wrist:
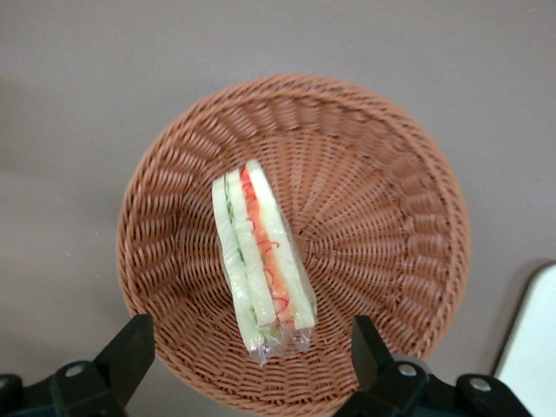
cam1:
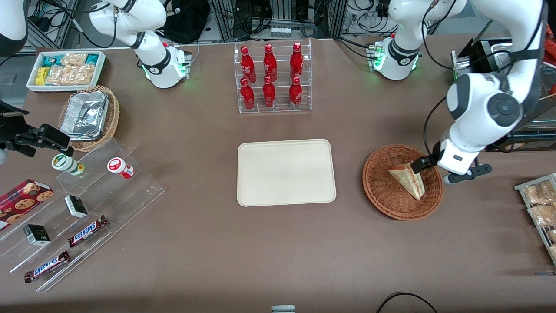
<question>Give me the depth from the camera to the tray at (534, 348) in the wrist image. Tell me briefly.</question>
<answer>Maybe 34.9 centimeters.</answer>
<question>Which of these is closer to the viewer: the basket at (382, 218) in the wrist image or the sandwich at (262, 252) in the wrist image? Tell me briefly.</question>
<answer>That's the sandwich.</answer>
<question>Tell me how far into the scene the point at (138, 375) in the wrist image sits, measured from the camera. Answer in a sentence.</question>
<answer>The point at (138, 375) in the wrist image sits about 13.2 centimeters away.</answer>
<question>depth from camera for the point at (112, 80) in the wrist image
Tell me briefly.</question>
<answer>About 31.1 centimeters.</answer>
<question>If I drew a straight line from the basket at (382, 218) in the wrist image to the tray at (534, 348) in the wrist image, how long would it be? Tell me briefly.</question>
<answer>Approximately 21.9 centimeters.</answer>
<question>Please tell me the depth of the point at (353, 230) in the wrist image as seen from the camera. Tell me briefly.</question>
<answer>Looks like 31.6 centimeters.</answer>
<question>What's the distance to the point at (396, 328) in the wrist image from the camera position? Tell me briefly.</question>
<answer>31.3 centimeters, roughly.</answer>
